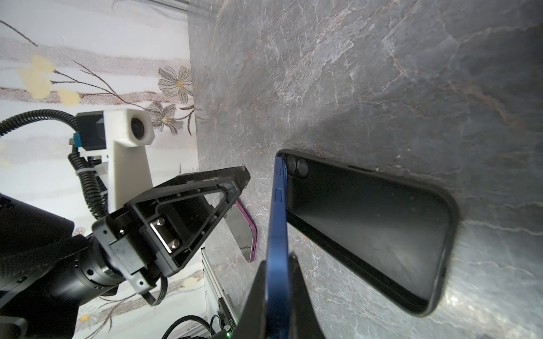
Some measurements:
Kindly provide the distance between the black case at x=367, y=229 and the surface at x=185, y=162. Roughly is fine.
=> 611 millimetres
Find the distance between the surface at x=135, y=182 and the blue phone at x=277, y=211. Roughly is fine.
=> 159 millimetres
What's the camera's distance to the black case at x=367, y=229? Roughly is fine.
=> 138 millimetres
how far away is the surface at x=139, y=86 from the camera in this shot
Roughly is fine.
=> 535 millimetres
